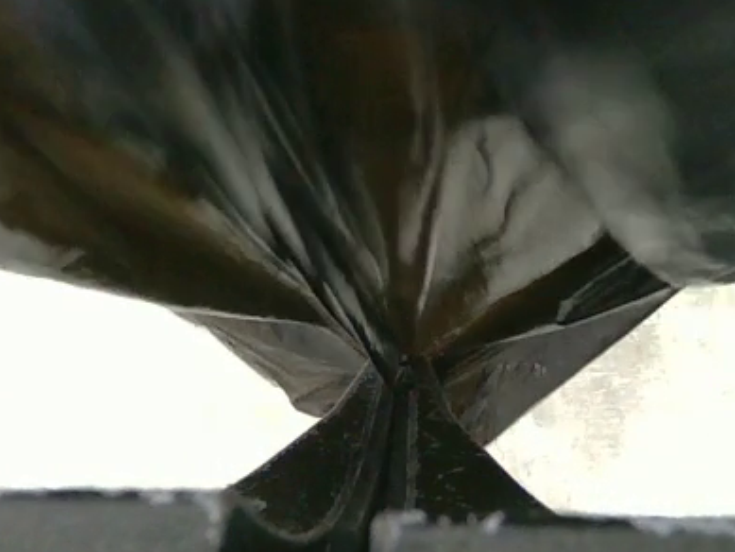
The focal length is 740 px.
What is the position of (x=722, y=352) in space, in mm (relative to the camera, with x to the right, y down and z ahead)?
(130, 28, 259)

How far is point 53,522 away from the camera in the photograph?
35mm

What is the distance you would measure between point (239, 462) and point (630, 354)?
0.496 feet

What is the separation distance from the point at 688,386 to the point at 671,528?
251 millimetres

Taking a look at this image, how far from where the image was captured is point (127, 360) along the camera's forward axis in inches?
11.65

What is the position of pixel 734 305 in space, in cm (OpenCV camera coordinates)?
(13.5, 1.1, 26.1)

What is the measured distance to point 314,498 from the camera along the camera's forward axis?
0.262 ft

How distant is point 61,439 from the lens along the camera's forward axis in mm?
295

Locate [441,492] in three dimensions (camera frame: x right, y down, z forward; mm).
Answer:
(8, 24, 81)

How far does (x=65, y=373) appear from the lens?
299 millimetres

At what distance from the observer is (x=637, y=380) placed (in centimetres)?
26.3

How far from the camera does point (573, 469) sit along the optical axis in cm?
26.1

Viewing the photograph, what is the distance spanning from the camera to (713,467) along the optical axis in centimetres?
25.3

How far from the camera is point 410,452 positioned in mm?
94
